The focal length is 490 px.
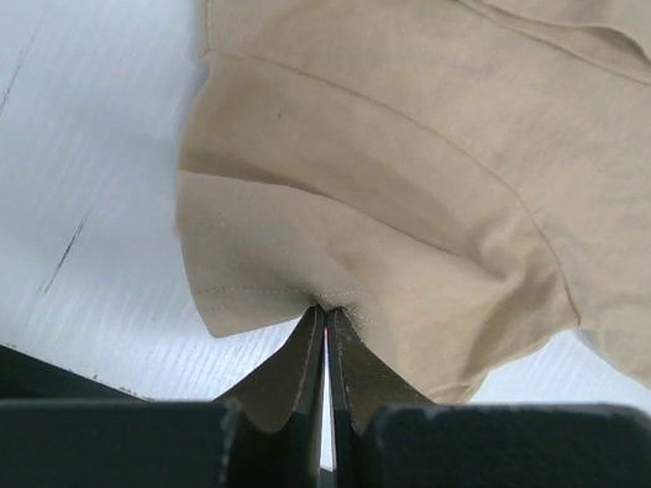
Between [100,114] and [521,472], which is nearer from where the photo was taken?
[521,472]

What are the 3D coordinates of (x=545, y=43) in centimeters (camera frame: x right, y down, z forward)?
(9.4, -8.6, 20.9)

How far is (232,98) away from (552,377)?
19.9cm

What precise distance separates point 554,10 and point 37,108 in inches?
8.34

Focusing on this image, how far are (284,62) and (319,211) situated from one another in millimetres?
60

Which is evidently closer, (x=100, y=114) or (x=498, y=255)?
(x=100, y=114)

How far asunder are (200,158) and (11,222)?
0.249 ft

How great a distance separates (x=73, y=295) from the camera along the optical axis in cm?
19.2

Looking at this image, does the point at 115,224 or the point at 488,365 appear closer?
the point at 115,224

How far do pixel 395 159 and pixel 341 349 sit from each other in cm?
12.0

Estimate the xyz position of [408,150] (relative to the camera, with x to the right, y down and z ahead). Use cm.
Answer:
(3.4, -3.9, 20.7)

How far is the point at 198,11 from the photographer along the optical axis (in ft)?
0.607

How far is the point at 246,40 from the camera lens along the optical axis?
18.9 cm

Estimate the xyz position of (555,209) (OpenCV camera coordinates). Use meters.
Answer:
(0.105, -0.016, 0.223)

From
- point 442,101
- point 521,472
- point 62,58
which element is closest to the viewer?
point 521,472

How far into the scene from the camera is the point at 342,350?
0.104m

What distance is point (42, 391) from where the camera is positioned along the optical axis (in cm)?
19.9

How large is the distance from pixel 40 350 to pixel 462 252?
0.183 metres

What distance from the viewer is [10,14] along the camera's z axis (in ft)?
0.573

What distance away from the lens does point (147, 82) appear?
0.610 feet

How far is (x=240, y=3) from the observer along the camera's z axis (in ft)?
0.612

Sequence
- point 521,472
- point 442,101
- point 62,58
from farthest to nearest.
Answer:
point 442,101
point 62,58
point 521,472

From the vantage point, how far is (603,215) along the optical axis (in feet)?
0.746
